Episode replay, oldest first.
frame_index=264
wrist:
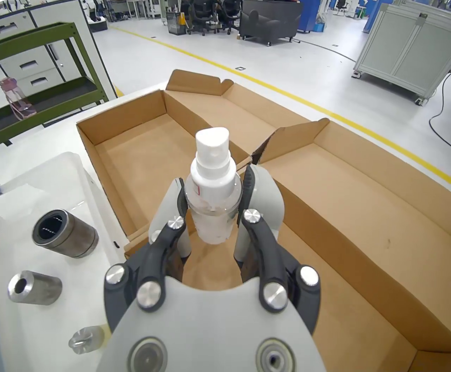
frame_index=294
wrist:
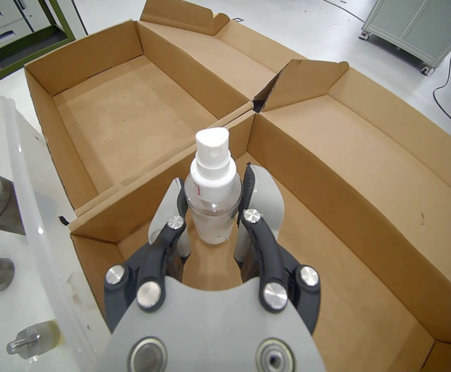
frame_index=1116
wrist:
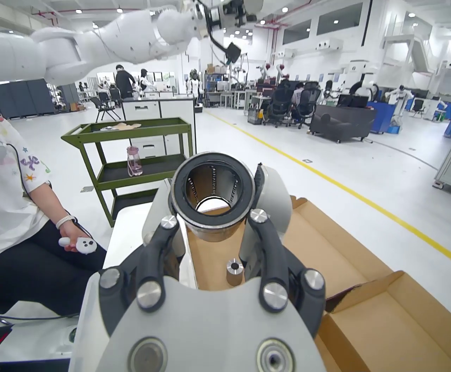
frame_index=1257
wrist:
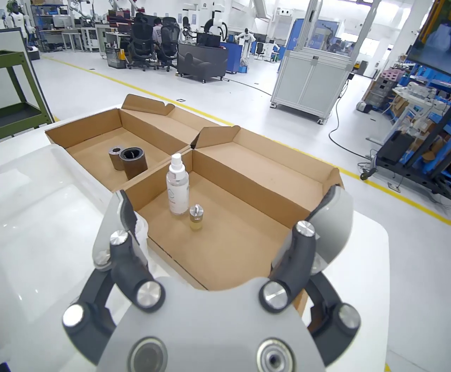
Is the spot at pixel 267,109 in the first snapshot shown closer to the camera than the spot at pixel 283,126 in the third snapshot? Yes
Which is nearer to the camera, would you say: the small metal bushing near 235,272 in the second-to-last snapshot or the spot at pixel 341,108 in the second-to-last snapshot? The small metal bushing near 235,272 in the second-to-last snapshot
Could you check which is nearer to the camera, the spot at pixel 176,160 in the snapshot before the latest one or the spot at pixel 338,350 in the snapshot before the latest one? The spot at pixel 338,350 in the snapshot before the latest one
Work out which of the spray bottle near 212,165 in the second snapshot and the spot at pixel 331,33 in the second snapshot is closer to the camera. The spray bottle near 212,165 in the second snapshot
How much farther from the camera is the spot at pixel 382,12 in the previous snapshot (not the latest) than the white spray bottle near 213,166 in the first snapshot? 355.9 centimetres
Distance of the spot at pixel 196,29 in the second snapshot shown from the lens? 37.5 centimetres
